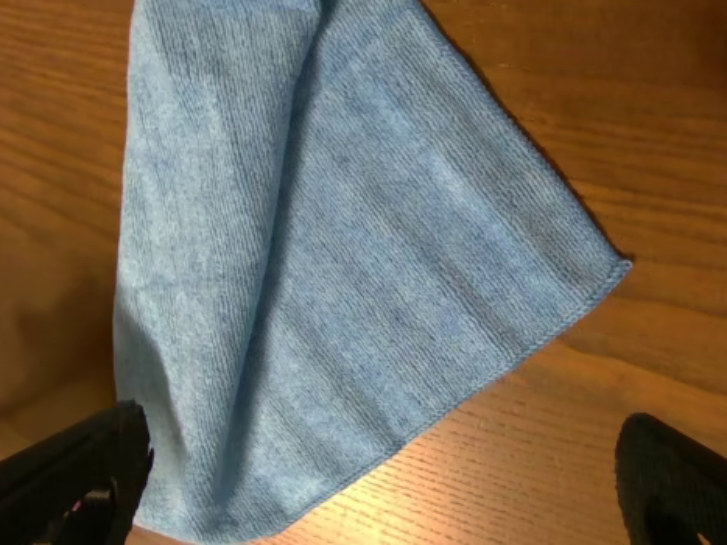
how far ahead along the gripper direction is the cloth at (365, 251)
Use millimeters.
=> 140 mm
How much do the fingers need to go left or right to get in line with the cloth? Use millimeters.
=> 8 mm to the left
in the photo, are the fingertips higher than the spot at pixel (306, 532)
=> yes
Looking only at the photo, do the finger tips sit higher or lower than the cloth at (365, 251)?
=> lower
